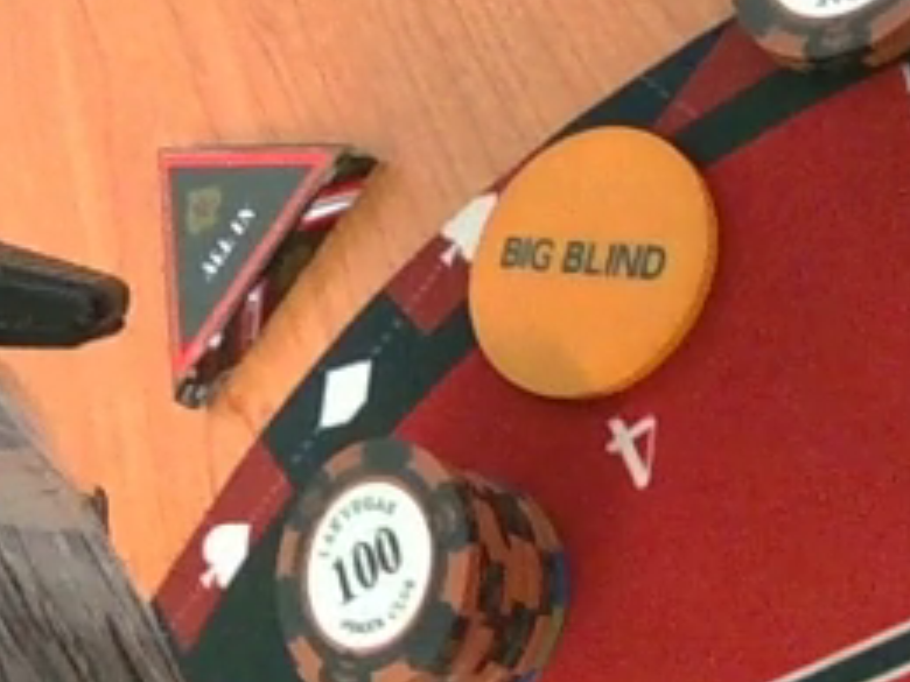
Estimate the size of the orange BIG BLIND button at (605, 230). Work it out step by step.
Real size ~ 4.8 cm
Opposite edges: (550, 397), (638, 132)
Apparent size = sqrt((638 - 550)**2 + (397 - 132)**2) = 279 px
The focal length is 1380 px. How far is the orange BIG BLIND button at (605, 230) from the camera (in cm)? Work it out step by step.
Distance from the camera = focal length * real size / apparent size = 1380 * 4.8 / 279 = 23.7 cm
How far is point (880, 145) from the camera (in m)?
0.21
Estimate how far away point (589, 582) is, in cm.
21.9
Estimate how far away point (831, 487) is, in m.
0.20
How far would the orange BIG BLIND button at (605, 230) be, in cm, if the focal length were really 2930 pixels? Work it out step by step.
Distance from the camera = focal length * real size / apparent size = 2930 * 4.8 / 279 = 50.4 cm
